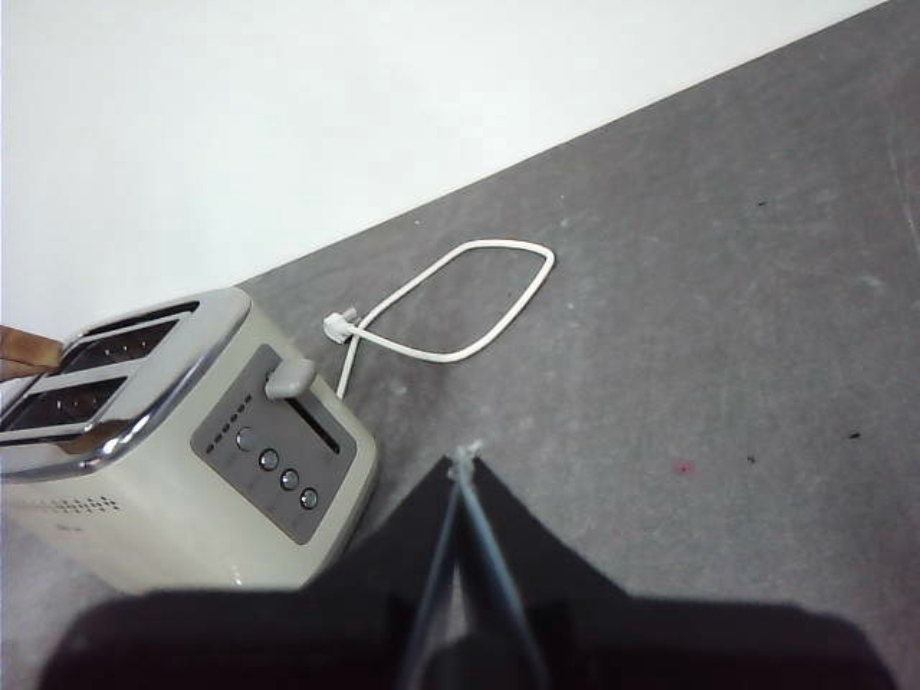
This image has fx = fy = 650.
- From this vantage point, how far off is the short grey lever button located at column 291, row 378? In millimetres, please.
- approximately 388 millimetres
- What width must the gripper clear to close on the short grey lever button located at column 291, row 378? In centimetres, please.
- approximately 3 centimetres
